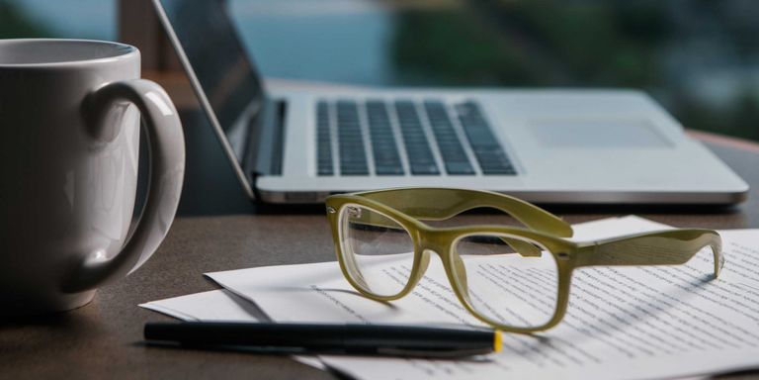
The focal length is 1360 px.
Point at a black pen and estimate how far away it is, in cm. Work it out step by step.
Pixel: (328, 336)
Edges: (147, 333), (500, 342)
Size in the image = sqrt((500 - 147)^2 + (342 - 333)^2) = 353 px
True size ≈ 12.7 cm
Distance from the camera = focal length * true size / size in the image = 1360 * 12.7 / 353 = 48.9 cm
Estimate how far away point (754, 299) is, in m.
0.55
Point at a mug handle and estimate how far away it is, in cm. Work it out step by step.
Pixel: (158, 180)
Edges: (121, 277), (150, 81)
Size in the image = sqrt((150 - 121)^2 + (277 - 81)^2) = 198 px
True size ≈ 7.3 cm
Distance from the camera = focal length * true size / size in the image = 1360 * 7.3 / 198 = 50.1 cm
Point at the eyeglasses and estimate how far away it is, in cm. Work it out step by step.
Pixel: (486, 250)
Edges: (332, 236), (720, 268)
Size in the image = sqrt((720 - 332)^2 + (268 - 236)^2) = 389 px
True size ≈ 15.8 cm
Distance from the camera = focal length * true size / size in the image = 1360 * 15.8 / 389 = 55.2 cm
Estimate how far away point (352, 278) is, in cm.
55.5
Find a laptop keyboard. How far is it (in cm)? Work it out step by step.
Pixel: (407, 139)
Edges: (316, 133), (502, 146)
Size in the image = sqrt((502 - 316)^2 + (146 - 133)^2) = 186 px
True size ≈ 10.8 cm
Distance from the camera = focal length * true size / size in the image = 1360 * 10.8 / 186 = 79.0 cm
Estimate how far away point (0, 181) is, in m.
0.49
